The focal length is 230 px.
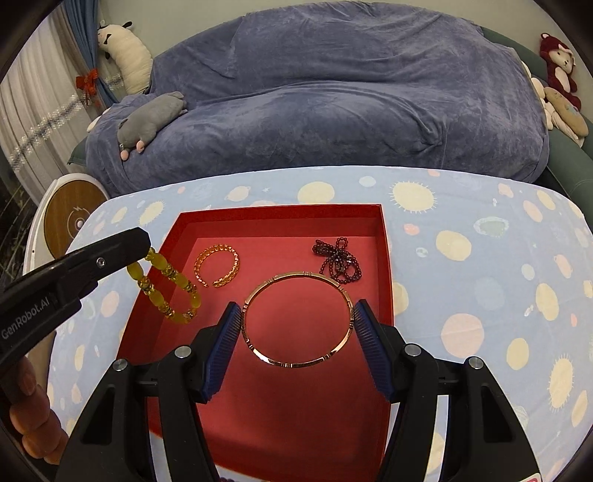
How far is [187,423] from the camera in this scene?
0.144 ft

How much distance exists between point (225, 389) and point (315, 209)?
195 mm

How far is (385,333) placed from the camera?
8.8 cm

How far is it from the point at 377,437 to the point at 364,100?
838mm

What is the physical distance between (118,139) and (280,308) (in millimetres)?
1179

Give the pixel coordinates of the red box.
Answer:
(383, 260)

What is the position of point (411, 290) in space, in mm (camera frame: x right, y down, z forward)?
(111, 40, 202)

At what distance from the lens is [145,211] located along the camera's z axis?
38.3 cm

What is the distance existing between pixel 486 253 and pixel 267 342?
26.4 cm

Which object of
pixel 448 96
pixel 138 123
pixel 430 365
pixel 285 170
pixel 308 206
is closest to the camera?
pixel 430 365

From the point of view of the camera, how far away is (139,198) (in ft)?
1.40

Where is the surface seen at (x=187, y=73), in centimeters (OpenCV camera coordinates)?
(-66.2, -105.9, 95.5)

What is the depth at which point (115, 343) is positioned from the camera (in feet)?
0.71

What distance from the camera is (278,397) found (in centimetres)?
16.5

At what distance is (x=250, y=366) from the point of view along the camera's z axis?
186 mm

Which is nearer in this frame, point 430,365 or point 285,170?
point 430,365

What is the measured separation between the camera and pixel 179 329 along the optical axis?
0.22 m

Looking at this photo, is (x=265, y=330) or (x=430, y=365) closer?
(x=430, y=365)
